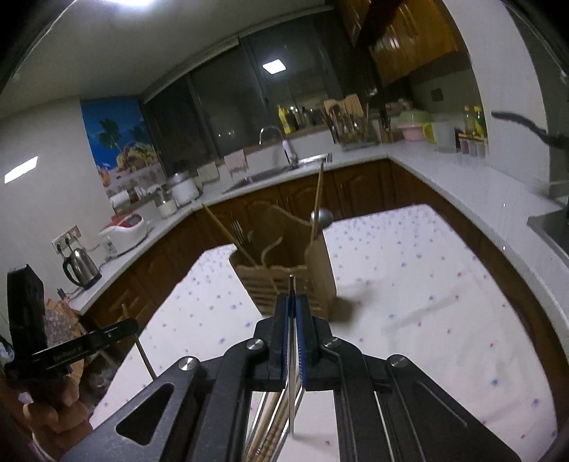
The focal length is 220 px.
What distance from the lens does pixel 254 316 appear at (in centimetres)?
40.9

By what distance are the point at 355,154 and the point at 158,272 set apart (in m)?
1.460

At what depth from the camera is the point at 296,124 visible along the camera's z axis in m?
1.663

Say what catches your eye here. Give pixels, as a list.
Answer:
- kettle (81,267)
- thin metal chopstick (292,355)

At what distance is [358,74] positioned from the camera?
1.407 m

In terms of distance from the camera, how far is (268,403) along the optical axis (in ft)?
0.790

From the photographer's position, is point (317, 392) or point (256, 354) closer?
point (256, 354)

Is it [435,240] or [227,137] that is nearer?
[435,240]

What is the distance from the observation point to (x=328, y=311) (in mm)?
347

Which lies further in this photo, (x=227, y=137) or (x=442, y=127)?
(x=227, y=137)

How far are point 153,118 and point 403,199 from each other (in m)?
2.624

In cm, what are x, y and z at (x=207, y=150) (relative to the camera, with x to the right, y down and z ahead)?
(-84.6, -97.6, 201.8)

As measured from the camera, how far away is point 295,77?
1540 mm

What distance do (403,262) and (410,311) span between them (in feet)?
0.418

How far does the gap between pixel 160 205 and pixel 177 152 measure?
0.894 m

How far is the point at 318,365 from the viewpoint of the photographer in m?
0.066

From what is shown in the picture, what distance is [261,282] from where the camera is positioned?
351 millimetres

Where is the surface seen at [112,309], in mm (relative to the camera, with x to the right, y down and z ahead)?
(-889, 328, 795)
